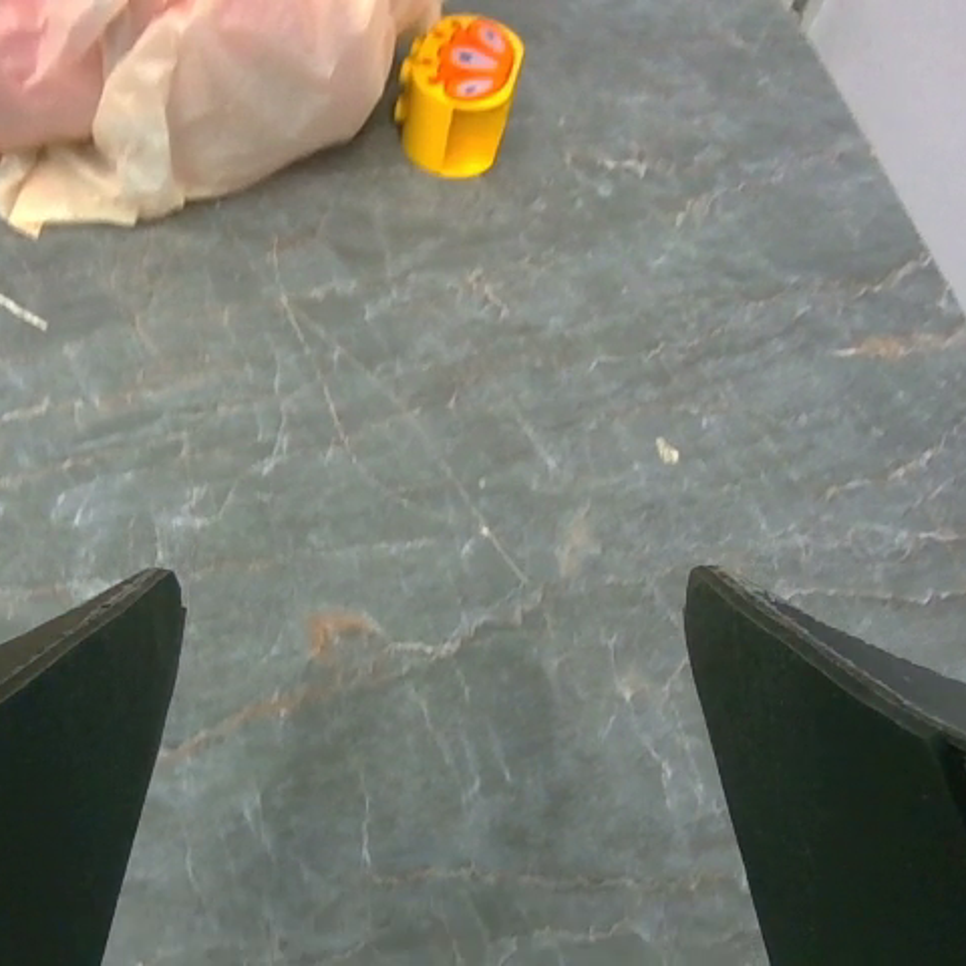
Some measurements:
To blur out the plastic bag near (97, 109) for privacy, which half of the image should I blur, right or left?
Options: left | right
=> left
Which side edge of the image, left or right, would the plastic bag near (97, 109) reach if pushed sideways along the longest route out?
Options: left | right
=> right
